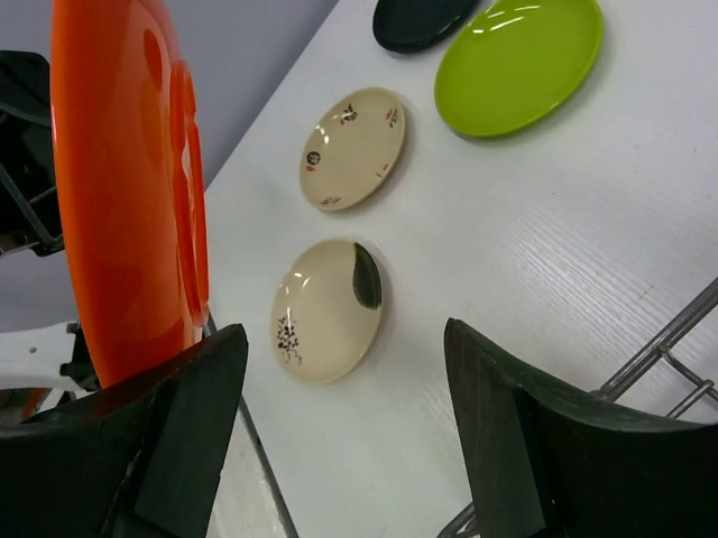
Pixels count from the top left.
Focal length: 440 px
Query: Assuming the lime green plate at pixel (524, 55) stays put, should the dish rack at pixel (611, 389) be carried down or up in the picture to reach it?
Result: Up.
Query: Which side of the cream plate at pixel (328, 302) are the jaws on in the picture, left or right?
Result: Right.
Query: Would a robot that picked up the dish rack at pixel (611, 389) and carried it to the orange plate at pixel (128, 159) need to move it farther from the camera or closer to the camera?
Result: Closer.
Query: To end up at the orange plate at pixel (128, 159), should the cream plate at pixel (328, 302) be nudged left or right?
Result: Left.
